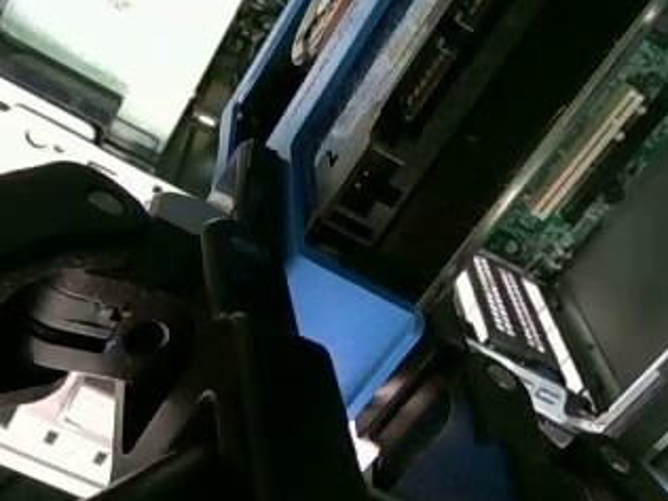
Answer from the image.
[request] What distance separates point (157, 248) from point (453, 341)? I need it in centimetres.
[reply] around 5.3 cm
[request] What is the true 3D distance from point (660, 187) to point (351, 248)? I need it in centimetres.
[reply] around 37.9 cm
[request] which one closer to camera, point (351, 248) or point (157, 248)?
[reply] point (157, 248)
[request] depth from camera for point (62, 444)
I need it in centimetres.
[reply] around 60.5 cm
